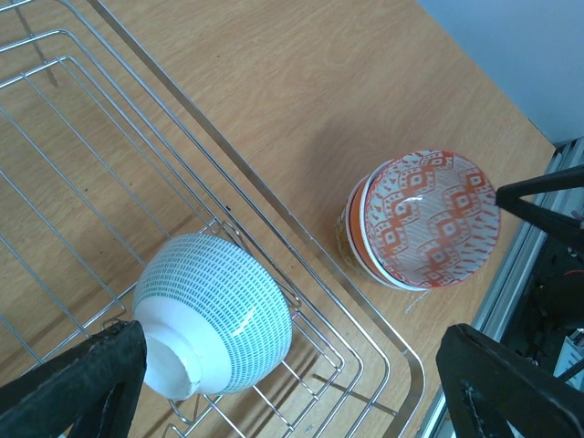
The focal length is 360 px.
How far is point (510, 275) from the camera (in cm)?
44.4
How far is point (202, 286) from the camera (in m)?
0.20
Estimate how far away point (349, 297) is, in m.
0.36
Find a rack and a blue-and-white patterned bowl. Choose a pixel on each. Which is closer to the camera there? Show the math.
Rack: pixel (96, 120), depth ≈ 32.6 cm
Blue-and-white patterned bowl: pixel (212, 312), depth ≈ 19.7 cm
Compare the depths: 19.7 < 32.6
Closer: blue-and-white patterned bowl
